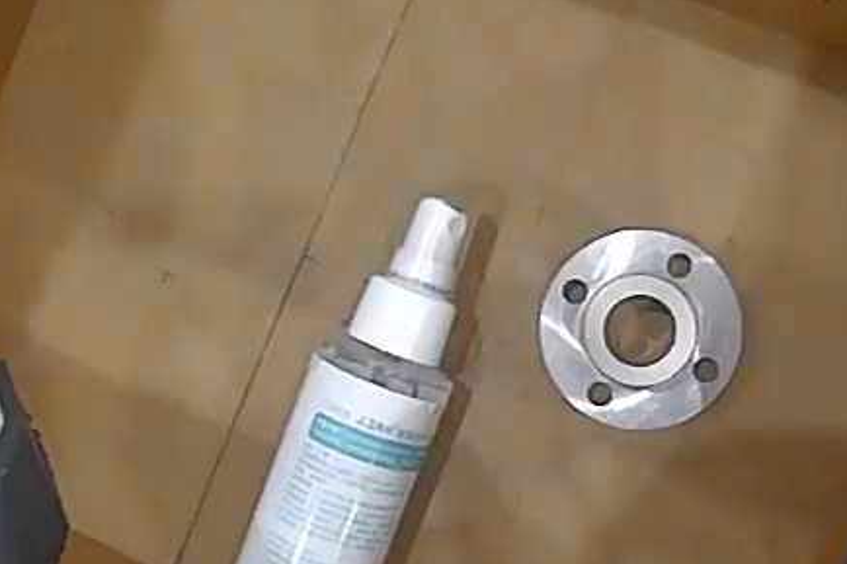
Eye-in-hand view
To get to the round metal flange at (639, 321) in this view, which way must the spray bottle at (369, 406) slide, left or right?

right

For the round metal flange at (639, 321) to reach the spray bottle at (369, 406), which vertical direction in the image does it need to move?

down

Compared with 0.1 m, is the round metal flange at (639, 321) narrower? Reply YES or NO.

YES

